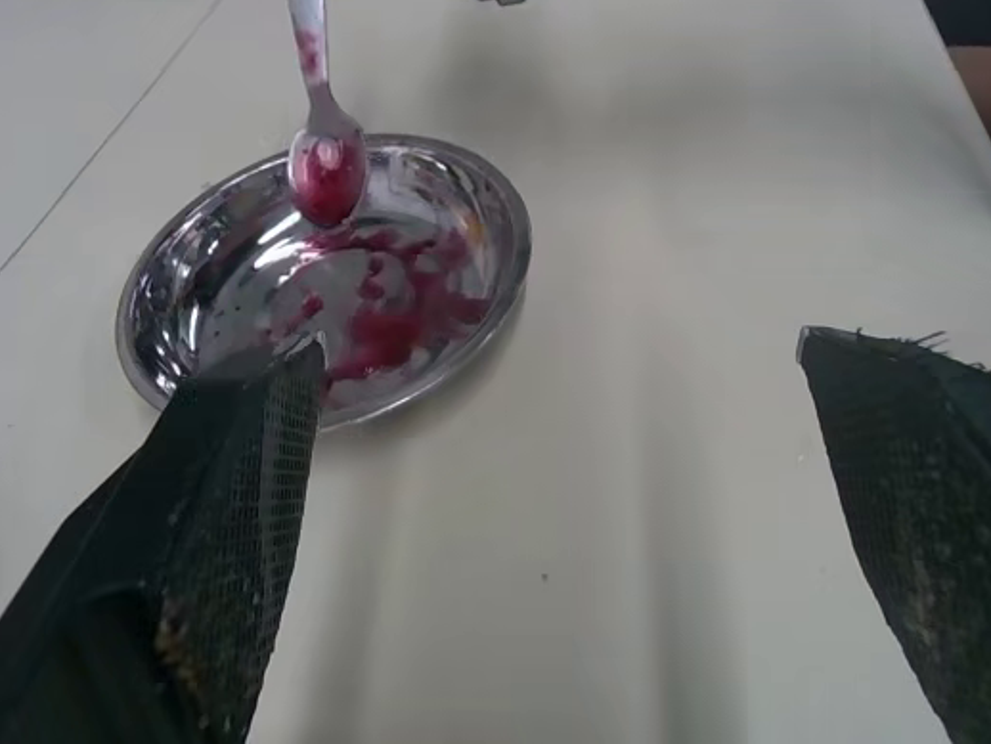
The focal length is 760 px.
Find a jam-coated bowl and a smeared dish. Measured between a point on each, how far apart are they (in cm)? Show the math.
Jam-coated bowl: at (324, 171), depth ≈ 24.6 cm
Smeared dish: at (161, 306), depth ≈ 25.7 cm
Difference in the image plane ≈ 7.4 cm
Depth difference = 25.7 − 24.6 = 1.1 cm
Distance = √(difference in the image plane² + depth difference²) = √(7.4² + 1.1²) = 7.5 cm
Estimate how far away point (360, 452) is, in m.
0.227
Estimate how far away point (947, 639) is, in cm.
7.1
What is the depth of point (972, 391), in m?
0.072
